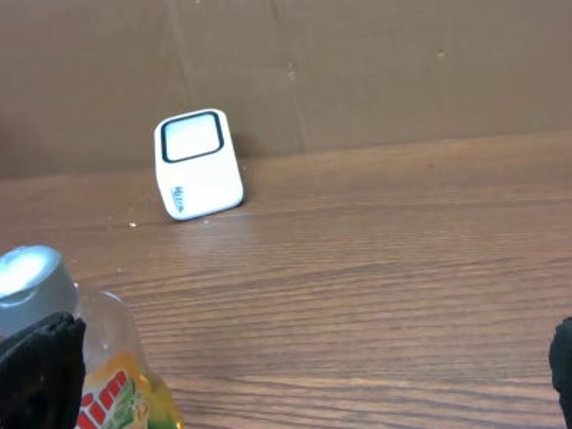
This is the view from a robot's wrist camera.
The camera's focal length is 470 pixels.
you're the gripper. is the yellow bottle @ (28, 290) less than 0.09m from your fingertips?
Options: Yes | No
No
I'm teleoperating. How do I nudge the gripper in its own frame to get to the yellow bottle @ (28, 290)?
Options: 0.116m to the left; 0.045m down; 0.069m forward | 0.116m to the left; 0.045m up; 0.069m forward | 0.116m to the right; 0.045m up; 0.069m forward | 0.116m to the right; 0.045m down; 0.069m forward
0.116m to the left; 0.045m down; 0.069m forward
